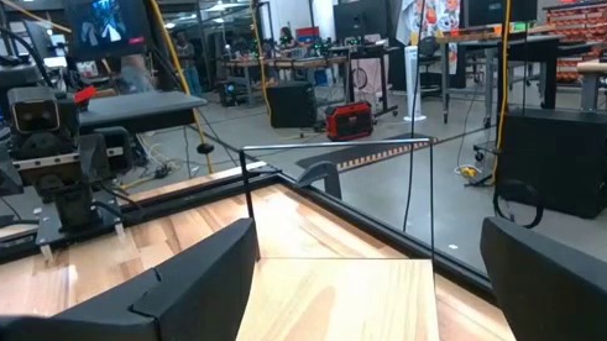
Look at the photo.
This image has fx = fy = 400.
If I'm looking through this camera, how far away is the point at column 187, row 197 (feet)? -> 2.7 feet
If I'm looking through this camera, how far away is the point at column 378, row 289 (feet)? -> 1.3 feet
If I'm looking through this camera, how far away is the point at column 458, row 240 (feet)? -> 7.0 feet
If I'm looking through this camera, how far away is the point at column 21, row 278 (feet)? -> 2.0 feet
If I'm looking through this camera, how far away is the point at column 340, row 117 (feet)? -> 14.2 feet
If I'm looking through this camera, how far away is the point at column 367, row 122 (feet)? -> 14.6 feet
